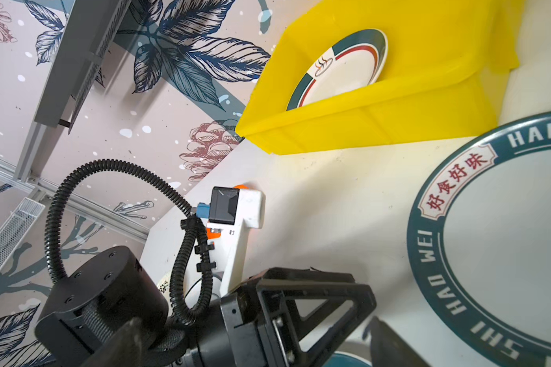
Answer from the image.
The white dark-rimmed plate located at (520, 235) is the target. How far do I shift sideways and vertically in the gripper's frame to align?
right: 19.8 centimeters / down: 3.3 centimeters
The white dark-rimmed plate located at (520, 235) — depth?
19.9 centimeters
